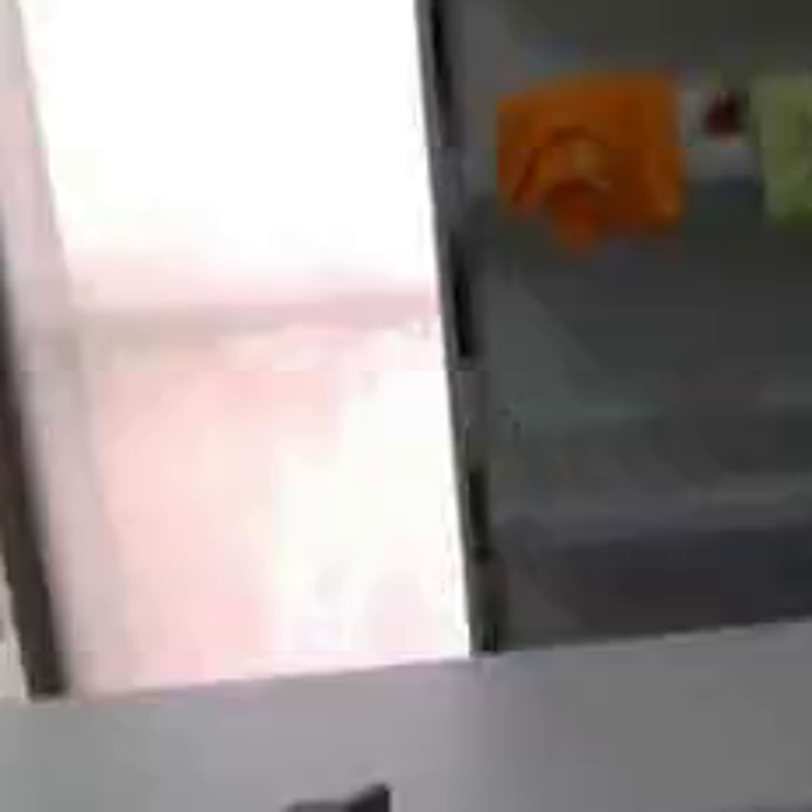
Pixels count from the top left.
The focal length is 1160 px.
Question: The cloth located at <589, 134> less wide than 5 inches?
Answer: No

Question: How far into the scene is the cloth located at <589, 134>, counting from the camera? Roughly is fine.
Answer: About 1.12 metres

